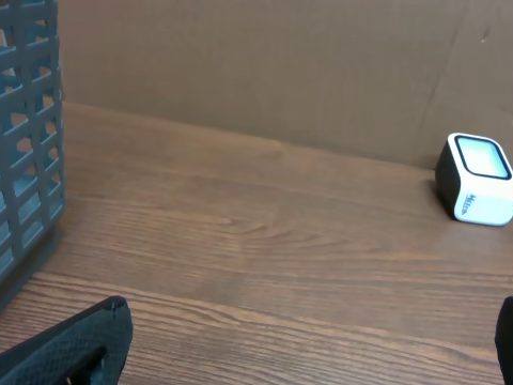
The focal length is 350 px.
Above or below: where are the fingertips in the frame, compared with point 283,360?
above
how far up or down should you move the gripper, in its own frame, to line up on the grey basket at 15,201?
down: 3.5 cm
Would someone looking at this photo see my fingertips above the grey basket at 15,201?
no
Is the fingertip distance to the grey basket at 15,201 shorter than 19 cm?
no
